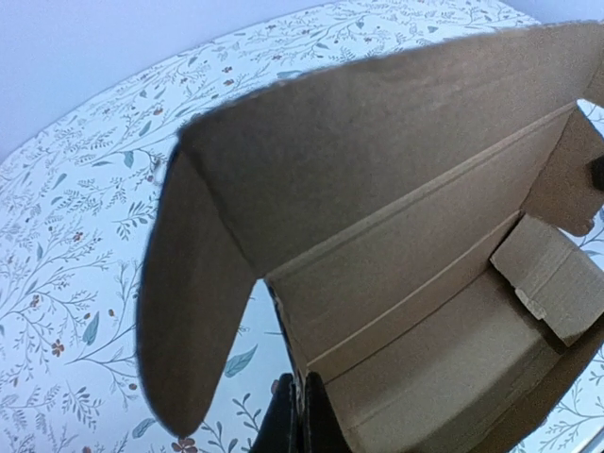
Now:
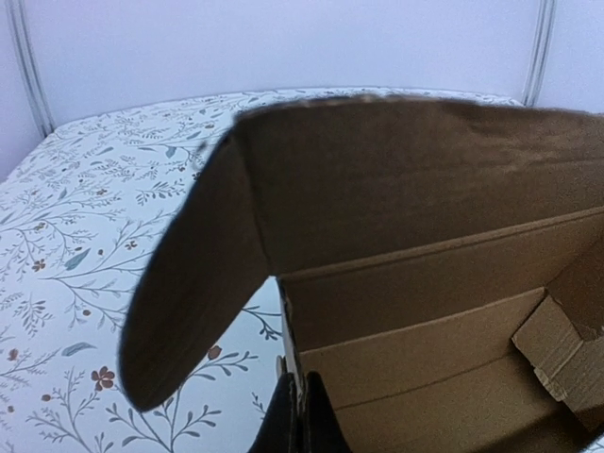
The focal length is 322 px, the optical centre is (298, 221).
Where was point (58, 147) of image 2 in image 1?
[9, 192]
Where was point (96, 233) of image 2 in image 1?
[96, 291]
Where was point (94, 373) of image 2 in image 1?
[174, 445]
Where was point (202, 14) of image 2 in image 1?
out of view
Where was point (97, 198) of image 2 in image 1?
[77, 246]
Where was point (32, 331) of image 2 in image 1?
[91, 423]
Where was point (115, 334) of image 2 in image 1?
hidden
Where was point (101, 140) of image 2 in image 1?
[50, 167]
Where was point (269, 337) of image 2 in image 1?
hidden
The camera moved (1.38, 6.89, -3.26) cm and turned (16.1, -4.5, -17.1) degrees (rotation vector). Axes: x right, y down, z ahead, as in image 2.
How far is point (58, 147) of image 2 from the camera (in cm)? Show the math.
In image 1: (9, 192)
Lens distortion: too large to triangulate
Depth by eye: about 47.5 cm
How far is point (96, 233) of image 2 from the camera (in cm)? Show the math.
In image 1: (96, 291)
Lens distortion: too large to triangulate
Depth by eye: about 28.8 cm
